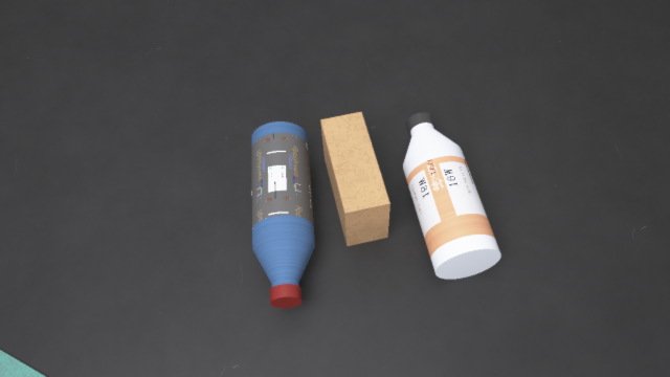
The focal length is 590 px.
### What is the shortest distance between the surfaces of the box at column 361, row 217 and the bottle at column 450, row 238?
3 centimetres

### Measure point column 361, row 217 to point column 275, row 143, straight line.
12 centimetres

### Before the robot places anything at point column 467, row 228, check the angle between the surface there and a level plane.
3 deg

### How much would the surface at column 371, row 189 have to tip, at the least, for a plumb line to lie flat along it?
90 deg

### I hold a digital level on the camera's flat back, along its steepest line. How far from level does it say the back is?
31 deg

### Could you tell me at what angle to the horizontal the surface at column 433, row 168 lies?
17 deg

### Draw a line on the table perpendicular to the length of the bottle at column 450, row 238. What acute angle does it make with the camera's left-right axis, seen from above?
7 deg

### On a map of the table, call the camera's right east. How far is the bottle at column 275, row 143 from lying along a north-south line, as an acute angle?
0 deg

